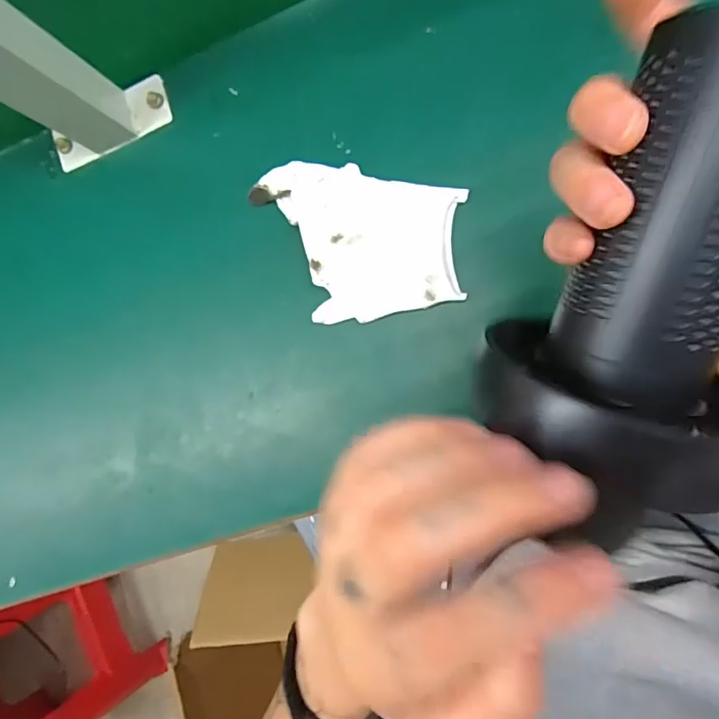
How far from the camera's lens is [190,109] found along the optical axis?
37.9 cm

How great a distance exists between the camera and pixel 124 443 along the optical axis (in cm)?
39.8

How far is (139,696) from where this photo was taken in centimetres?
122.0

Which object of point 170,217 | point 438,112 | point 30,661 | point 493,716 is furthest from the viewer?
point 30,661

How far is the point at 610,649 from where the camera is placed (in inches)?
11.10

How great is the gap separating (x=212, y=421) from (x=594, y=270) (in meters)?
0.30

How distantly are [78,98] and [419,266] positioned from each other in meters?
0.25

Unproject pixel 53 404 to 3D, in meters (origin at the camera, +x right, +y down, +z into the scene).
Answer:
(-0.251, 0.036, 0.427)

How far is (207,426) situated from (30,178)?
240mm

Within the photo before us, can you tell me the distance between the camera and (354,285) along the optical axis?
341 millimetres

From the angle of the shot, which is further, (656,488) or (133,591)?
(133,591)

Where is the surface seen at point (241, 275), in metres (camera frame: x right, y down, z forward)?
(-0.086, -0.062, 0.377)

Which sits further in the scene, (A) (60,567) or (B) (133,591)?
(B) (133,591)

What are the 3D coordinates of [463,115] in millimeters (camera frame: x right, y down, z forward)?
(71, -165, 338)

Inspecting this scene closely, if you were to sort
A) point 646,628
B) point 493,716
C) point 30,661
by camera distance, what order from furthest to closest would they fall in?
point 30,661
point 646,628
point 493,716

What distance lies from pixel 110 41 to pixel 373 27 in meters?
0.56

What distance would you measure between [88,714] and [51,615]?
26.4cm

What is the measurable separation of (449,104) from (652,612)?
342mm

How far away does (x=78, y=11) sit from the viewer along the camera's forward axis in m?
0.68

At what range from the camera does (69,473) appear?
1.375 feet

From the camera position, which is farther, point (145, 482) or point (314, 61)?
point (145, 482)

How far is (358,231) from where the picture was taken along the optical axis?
1.112ft

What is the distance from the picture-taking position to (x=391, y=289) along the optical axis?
13.34 inches
